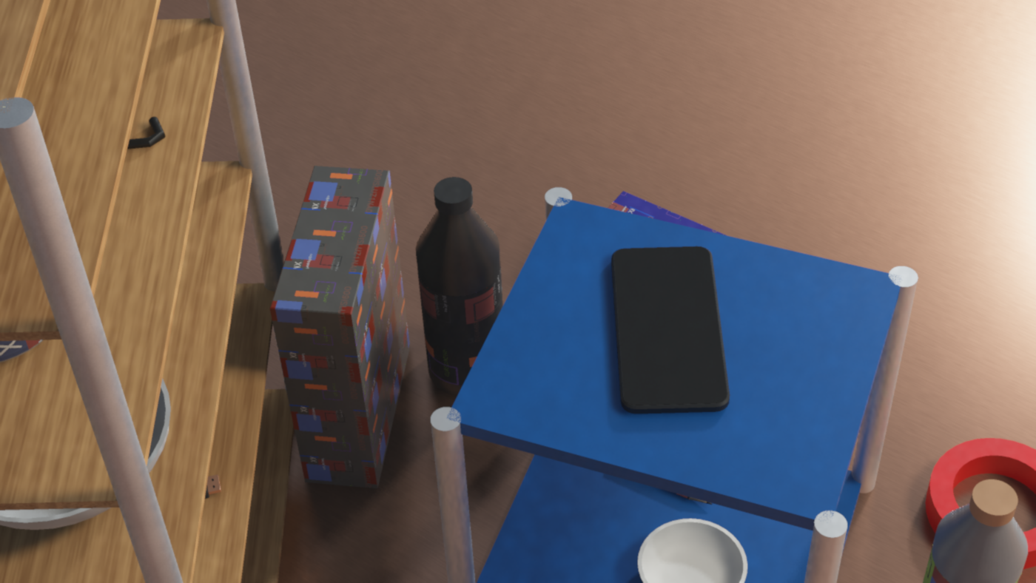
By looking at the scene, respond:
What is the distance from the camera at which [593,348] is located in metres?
1.142

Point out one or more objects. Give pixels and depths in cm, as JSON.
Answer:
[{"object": "box", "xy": [342, 325], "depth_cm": 122.3}, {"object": "bottle", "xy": [456, 284], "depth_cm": 132.9}]

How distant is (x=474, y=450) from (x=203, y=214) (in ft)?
1.068

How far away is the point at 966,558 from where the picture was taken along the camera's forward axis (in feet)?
3.766

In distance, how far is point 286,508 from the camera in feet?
4.447

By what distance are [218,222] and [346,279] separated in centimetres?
10.4

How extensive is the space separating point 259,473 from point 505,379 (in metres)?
0.334

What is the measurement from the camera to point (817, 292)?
1.172 metres

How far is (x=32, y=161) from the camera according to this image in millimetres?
686

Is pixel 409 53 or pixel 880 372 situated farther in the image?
pixel 409 53

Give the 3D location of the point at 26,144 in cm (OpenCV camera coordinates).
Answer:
(-19.9, -6.0, 67.9)

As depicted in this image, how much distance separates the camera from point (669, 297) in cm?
116.1

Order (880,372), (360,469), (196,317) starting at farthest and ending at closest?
(360,469), (880,372), (196,317)

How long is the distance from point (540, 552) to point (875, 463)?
0.897 feet

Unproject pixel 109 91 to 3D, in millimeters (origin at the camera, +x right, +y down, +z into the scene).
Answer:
(-217, -107, 890)

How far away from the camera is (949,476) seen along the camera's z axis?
1.328m

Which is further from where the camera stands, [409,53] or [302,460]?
[409,53]

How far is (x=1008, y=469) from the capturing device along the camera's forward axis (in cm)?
134.9
